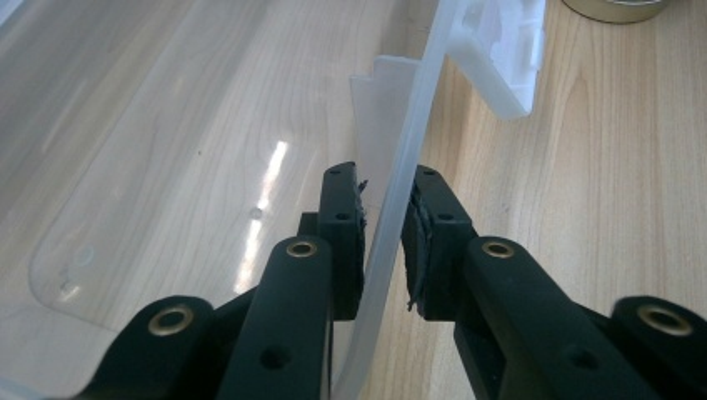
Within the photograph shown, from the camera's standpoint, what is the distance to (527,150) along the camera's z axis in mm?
187

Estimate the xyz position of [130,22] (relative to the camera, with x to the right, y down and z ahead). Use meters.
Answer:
(-0.151, -0.121, 0.244)

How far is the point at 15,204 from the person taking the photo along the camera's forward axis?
0.640 feet

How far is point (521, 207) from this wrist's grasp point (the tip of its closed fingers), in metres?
0.10

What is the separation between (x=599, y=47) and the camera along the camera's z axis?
0.688 feet

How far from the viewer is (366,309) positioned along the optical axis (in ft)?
0.27

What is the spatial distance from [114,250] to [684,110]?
0.30m

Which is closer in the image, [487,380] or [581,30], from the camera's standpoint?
[487,380]

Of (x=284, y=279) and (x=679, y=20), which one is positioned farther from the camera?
(x=679, y=20)

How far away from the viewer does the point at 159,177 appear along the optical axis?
7.69 inches

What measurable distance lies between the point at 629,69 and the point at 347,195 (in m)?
0.20

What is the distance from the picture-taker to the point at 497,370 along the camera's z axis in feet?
0.21

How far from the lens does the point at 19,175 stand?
20.2 centimetres

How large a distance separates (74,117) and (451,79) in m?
0.23

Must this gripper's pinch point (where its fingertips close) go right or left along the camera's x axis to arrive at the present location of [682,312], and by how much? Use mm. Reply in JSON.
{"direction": "right", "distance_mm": 45}

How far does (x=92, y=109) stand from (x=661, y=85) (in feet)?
1.07

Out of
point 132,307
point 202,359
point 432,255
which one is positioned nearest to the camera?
point 202,359

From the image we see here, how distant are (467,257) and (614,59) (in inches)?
8.02

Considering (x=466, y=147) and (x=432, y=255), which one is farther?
(x=466, y=147)

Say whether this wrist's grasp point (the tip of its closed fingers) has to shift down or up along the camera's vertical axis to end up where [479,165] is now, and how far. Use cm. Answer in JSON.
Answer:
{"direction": "up", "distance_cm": 2.0}

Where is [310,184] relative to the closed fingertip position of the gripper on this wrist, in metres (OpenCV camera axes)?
(-0.032, -0.010, 0.077)

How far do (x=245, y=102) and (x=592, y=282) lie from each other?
200 millimetres

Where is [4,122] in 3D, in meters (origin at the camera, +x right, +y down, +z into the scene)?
(-0.211, -0.047, 0.217)

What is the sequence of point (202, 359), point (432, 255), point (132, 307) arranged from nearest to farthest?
point (202, 359) < point (432, 255) < point (132, 307)

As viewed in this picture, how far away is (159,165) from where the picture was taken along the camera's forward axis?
0.20 meters

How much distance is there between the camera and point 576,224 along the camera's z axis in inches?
6.71

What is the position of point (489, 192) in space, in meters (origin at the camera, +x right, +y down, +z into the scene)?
(0.067, -0.004, 0.180)
